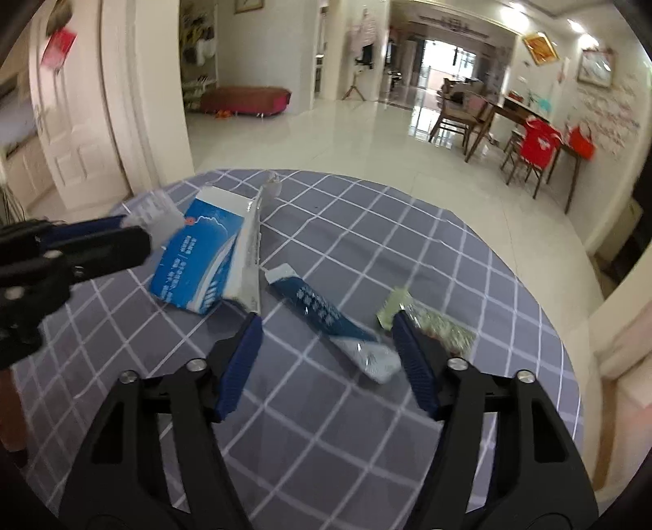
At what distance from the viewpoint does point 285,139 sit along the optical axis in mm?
2038

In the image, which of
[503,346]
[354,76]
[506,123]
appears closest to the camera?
[503,346]

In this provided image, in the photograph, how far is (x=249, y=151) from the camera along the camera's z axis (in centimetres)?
183.0

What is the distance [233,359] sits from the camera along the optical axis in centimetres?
7.7

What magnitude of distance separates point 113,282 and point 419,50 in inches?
203.53

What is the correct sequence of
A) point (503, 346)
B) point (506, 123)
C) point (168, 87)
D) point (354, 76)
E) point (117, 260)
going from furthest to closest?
1. point (354, 76)
2. point (506, 123)
3. point (168, 87)
4. point (503, 346)
5. point (117, 260)

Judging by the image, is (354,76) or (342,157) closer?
(342,157)

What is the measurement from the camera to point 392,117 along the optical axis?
9.538 feet

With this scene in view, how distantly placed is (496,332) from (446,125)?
3.049 m

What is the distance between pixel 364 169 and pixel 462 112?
158.4 centimetres

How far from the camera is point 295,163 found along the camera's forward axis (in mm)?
1697

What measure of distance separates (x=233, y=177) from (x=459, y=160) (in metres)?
2.497

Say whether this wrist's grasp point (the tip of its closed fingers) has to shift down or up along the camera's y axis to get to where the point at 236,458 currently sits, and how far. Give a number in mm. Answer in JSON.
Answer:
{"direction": "down", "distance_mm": 63}

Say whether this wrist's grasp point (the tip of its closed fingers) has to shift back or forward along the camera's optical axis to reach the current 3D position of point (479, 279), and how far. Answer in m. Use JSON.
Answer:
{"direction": "forward", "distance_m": 0.044}

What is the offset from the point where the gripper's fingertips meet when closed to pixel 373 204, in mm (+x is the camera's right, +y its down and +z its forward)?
(43, -81, 105)

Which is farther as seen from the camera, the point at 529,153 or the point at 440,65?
the point at 440,65

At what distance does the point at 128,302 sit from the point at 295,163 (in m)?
1.699

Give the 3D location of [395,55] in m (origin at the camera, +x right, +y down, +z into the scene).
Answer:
(1.252, -3.596, 3.436)

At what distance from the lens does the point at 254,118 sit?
8.211 feet

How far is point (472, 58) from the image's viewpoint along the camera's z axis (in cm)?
284.4

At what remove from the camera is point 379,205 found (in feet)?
0.769

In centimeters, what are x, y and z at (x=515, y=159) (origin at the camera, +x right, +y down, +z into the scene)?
(204.5, -100.3, 202.5)

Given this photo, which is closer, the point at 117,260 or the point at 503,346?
the point at 117,260

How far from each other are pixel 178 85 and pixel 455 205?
6.457 feet

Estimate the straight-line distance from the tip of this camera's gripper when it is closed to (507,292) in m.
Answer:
0.150

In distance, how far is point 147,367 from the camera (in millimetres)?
108

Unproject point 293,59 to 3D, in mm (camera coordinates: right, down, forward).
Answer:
(-367, -2101, 2140)
